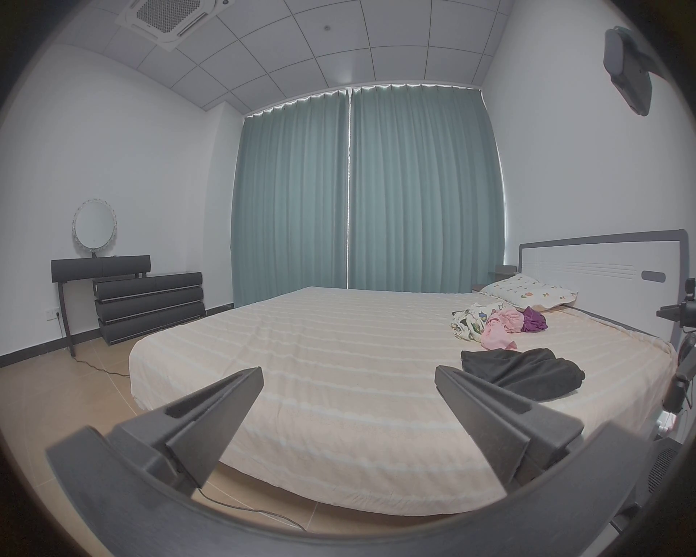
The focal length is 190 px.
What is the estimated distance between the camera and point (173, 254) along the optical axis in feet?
5.649

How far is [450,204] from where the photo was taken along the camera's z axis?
1.719m

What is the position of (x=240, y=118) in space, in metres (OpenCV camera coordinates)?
(-1.586, -2.389, 2.042)

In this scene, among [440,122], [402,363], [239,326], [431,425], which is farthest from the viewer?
[440,122]

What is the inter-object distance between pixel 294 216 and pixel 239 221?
85.1 centimetres

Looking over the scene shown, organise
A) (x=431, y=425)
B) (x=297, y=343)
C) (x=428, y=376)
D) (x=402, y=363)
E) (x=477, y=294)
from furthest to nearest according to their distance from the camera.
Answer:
(x=477, y=294) → (x=297, y=343) → (x=402, y=363) → (x=428, y=376) → (x=431, y=425)

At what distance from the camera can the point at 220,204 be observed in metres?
2.070

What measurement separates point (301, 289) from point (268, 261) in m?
0.870

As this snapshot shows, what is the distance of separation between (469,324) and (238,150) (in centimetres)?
326.2

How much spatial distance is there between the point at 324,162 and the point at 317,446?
2.353 meters

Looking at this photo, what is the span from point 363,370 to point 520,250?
181.9 cm

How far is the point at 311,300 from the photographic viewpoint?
1.233 m

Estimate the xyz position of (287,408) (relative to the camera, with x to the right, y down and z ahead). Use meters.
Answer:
(-0.108, 0.236, 0.293)

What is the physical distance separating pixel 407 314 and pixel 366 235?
121.0 cm

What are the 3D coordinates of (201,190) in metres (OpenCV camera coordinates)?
(-1.772, -1.079, 1.813)

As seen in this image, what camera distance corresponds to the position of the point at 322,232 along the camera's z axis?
2.043 meters

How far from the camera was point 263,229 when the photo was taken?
2.195 meters

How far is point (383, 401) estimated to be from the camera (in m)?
0.316

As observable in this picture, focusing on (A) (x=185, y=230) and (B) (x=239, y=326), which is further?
(A) (x=185, y=230)

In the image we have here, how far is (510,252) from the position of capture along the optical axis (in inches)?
59.33

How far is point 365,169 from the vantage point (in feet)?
6.120

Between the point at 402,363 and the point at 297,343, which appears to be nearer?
the point at 402,363

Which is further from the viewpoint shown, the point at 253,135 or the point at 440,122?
the point at 253,135
